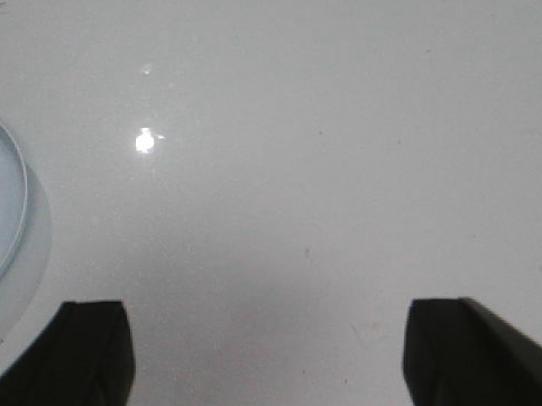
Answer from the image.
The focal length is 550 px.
- camera range to point (232, 326): 34.6 centimetres
- point (361, 17) camera range: 44.0 centimetres
- point (232, 326) / point (380, 113) distance: 18.6 centimetres
- depth at point (449, 337): 9.8 centimetres
- point (118, 0)–point (361, 17) distance: 19.9 centimetres
- point (86, 256) camera depth: 36.6 centimetres
- point (118, 0) camera distance: 45.2 centimetres
